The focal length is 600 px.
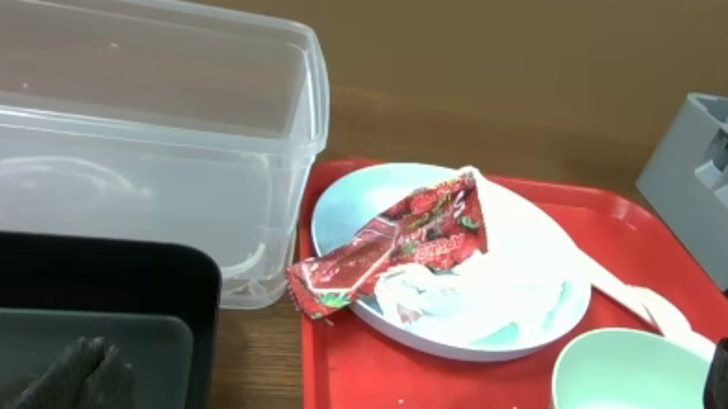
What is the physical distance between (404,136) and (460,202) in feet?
0.64

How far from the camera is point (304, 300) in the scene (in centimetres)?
32.9

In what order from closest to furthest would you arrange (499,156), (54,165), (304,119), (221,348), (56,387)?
(56,387) < (54,165) < (221,348) < (304,119) < (499,156)

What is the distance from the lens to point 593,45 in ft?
2.01

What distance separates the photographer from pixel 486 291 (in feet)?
1.25

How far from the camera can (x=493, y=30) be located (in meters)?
0.59

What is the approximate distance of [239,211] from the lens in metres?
0.31

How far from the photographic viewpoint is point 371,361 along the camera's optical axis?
32.4 cm

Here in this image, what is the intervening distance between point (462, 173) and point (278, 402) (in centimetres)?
17.0

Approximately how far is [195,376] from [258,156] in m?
0.11

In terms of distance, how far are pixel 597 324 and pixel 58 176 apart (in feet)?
1.04

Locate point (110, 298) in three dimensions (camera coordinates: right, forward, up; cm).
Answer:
(-12.5, 31.5, -4.6)

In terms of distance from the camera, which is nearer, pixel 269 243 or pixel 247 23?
pixel 269 243

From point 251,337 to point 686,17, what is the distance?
55.9 centimetres

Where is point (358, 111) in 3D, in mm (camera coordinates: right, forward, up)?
(-4, 575, 89)

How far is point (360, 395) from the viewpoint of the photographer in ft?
1.00

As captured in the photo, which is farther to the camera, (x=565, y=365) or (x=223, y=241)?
(x=223, y=241)

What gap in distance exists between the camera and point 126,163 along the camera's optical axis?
0.924 ft

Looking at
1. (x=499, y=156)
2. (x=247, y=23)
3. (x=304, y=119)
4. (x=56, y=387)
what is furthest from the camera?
(x=499, y=156)

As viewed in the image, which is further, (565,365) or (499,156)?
(499,156)

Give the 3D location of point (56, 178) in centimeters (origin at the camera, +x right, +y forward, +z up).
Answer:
(-13.8, 28.5, 1.2)

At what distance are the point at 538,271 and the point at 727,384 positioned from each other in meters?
0.33

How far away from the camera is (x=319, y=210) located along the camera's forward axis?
15.70 inches
